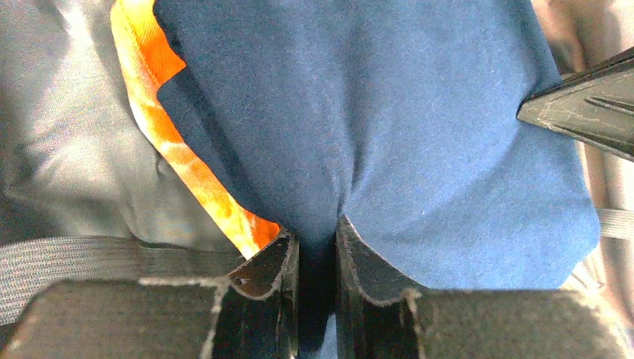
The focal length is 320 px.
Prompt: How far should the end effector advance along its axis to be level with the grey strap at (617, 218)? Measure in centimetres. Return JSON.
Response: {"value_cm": 5.9}

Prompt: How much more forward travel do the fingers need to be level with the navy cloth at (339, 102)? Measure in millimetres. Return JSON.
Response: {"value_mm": 36}

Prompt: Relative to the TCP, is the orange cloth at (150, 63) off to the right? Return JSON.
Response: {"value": false}

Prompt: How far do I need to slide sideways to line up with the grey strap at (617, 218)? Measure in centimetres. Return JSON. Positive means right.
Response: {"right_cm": 23.7}

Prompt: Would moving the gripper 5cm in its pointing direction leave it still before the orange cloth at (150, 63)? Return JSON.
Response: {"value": false}

